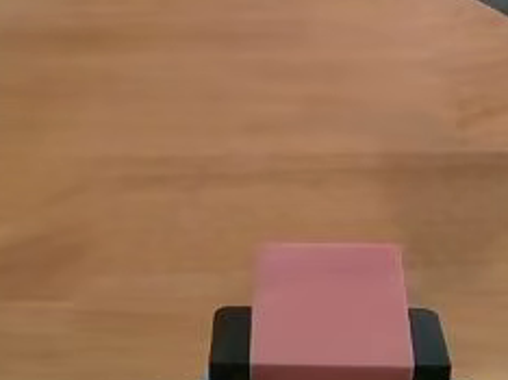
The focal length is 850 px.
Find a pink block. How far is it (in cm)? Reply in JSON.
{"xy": [333, 339], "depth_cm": 15.6}
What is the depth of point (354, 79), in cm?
39.5
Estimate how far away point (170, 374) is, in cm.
27.3
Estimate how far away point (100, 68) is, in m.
0.41
